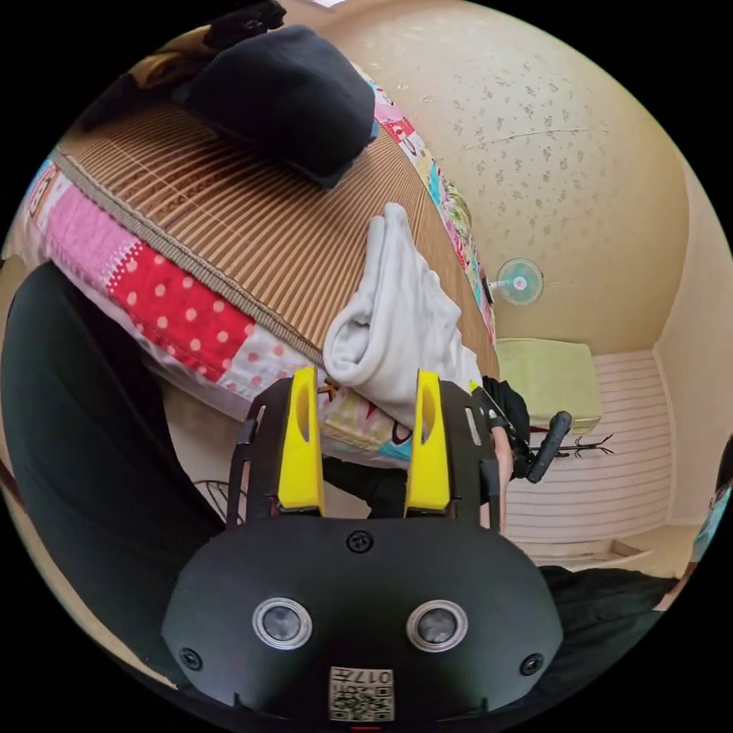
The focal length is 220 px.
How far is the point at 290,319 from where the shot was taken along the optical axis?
150 mm

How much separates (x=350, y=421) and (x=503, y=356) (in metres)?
2.303

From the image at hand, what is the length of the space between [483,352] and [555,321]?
1531mm

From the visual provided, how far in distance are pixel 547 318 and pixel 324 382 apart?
230.1 centimetres

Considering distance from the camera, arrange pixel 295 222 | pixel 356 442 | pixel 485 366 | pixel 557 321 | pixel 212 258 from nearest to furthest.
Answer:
pixel 212 258, pixel 295 222, pixel 356 442, pixel 485 366, pixel 557 321

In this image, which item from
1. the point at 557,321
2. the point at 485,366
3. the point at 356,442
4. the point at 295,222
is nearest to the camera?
the point at 295,222

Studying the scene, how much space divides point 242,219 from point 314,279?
7.9 centimetres

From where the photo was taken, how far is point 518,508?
165.4cm

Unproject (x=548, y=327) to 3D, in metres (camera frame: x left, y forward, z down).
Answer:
(-1.791, 1.673, -0.465)

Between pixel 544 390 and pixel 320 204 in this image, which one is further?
pixel 544 390

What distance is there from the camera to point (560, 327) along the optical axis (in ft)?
5.269

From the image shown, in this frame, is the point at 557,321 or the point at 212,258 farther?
the point at 557,321

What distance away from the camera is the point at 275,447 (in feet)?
0.249

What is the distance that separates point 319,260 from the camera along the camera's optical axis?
17.8cm

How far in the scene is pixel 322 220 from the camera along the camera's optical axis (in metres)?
0.186

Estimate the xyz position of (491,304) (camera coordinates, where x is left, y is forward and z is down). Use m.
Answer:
(-0.889, 1.370, -0.504)

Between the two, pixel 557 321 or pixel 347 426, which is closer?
pixel 347 426

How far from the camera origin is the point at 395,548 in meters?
0.044

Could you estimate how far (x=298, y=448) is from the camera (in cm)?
7.6

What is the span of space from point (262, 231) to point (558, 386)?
2.427 m

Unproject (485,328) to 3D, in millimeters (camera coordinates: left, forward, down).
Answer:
(-629, 1043, -242)

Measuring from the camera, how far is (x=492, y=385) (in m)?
0.679

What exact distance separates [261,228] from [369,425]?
0.211m
